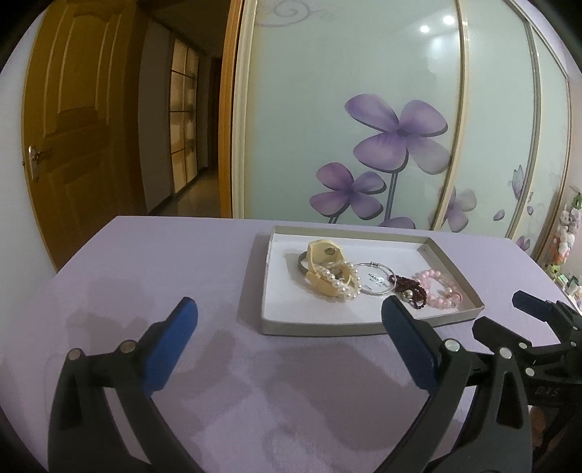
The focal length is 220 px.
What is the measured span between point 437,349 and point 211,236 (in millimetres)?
361

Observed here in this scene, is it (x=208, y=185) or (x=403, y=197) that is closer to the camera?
(x=403, y=197)

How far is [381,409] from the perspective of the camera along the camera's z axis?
5.47 inches

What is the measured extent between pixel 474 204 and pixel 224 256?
1.157 meters

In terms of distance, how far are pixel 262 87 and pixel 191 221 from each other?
1.525 ft

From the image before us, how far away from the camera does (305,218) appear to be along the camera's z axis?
2.627 ft

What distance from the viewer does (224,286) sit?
266 mm

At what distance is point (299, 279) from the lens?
0.941ft

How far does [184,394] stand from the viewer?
14.0 centimetres

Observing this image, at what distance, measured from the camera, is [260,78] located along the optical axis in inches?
21.57

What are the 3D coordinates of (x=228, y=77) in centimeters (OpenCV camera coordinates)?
(-18.1, -47.2, 51.9)

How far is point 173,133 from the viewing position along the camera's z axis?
2.136m

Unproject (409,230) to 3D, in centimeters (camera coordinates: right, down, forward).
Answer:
(26.6, -1.4, 45.0)

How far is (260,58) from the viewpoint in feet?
1.683

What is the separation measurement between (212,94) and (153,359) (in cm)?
379.3

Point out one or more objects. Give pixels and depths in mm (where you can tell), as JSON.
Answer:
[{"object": "lilac tablecloth", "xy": [146, 277], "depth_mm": 259}, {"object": "tag", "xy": [377, 284], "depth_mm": 287}, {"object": "pink bead bracelet", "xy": [438, 291]}, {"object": "pearl bracelet", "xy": [333, 278]}, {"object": "shallow white tray", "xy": [276, 302], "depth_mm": 249}, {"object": "wooden door", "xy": [69, 120]}]

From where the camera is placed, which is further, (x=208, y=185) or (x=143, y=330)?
(x=208, y=185)

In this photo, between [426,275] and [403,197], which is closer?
[426,275]
